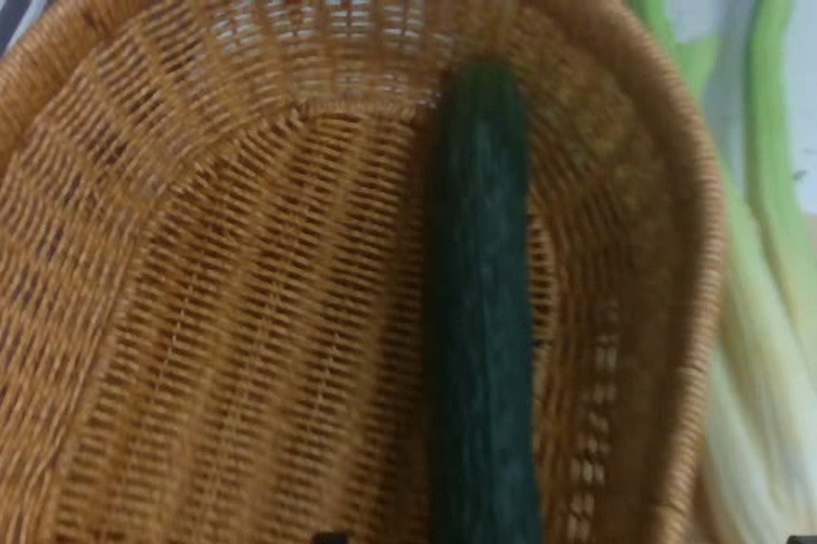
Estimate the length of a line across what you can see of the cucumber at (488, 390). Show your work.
Physical size ≈ 3.7 cm
Endpoints: (430, 393), (533, 388)
Apparent size = √((533 - 430)² + (393 - 388)²) = 103 px
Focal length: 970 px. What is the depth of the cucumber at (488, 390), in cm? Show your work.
Depth = focal length · physical size / apparent size = 970 · 3.7 / 103 = 34.8 cm
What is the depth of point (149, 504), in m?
0.37
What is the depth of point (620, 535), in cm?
31.3
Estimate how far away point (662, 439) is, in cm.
30.5
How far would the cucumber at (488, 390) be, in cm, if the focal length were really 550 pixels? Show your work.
Depth = focal length · physical size / apparent size = 550 · 3.7 / 103 = 19.8 cm
